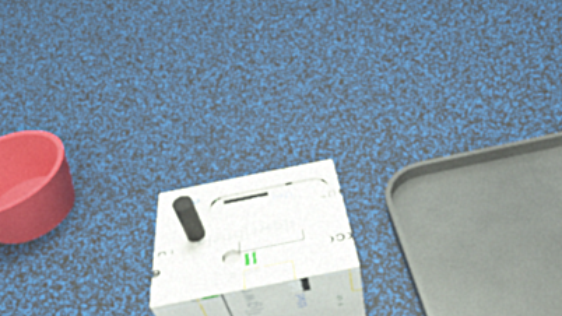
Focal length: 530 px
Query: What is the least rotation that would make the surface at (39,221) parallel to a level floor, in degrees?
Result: 74
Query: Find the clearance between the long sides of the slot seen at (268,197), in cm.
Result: 2
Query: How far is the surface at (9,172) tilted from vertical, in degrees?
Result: 15
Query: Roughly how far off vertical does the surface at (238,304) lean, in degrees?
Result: 0
